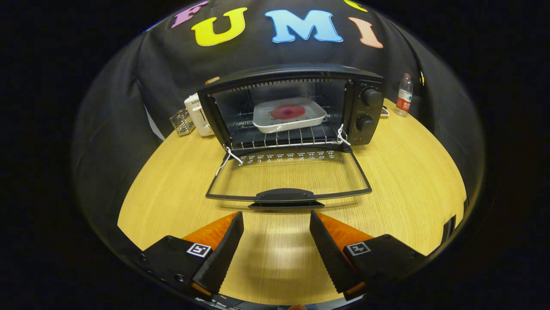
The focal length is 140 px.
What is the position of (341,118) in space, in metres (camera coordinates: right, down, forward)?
(0.113, -0.088, 0.228)

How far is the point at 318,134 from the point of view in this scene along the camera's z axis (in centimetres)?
25.2

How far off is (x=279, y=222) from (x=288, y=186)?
6.9 cm

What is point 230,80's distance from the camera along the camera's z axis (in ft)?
0.562

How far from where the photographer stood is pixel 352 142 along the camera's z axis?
0.826 ft

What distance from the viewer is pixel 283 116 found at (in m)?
0.260

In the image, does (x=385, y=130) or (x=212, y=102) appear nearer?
(x=212, y=102)

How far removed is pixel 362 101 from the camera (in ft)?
0.598

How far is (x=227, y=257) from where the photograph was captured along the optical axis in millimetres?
78

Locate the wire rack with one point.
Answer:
[283,138]

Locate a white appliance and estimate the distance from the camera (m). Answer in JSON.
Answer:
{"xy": [198, 114], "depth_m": 0.318}

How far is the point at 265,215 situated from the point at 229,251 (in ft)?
0.366

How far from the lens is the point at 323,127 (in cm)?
26.6

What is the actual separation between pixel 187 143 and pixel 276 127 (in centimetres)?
34.0

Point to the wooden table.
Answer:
(408, 172)

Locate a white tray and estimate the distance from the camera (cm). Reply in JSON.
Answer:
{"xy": [288, 114], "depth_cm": 26.1}

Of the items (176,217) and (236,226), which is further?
(176,217)

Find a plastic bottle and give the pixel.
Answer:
(404, 95)

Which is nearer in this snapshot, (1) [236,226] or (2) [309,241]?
(1) [236,226]

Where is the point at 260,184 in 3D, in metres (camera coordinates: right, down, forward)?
(-0.032, 0.046, 0.237)

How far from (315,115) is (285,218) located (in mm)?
212

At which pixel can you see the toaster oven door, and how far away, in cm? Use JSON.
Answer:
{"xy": [288, 174], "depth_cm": 24.1}

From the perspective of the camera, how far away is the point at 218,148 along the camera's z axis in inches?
13.22
